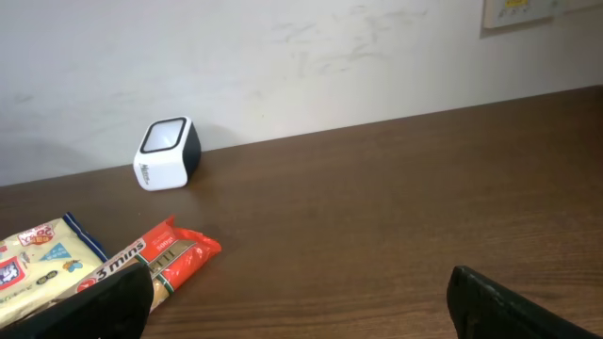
[request] What's the along-axis gap between the gripper tips and the packet at [53, 253]?
[A] 21.7 cm [B] 4.9 cm [C] 10.3 cm [D] 45.6 cm
[reply] [A]
[request] teleop check: sideways distance from claw to the packet at [53, 253]?
[A] 29.9 cm to the right [B] 29.9 cm to the left
[reply] [B]
